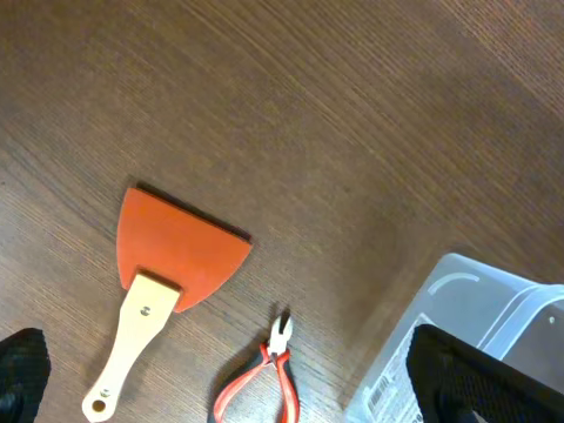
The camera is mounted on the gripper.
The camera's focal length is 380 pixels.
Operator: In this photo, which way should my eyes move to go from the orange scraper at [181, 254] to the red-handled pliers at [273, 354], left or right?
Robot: right
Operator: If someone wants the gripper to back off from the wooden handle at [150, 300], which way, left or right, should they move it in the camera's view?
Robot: right
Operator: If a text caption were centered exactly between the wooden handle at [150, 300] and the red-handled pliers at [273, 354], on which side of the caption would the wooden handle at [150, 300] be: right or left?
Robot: left
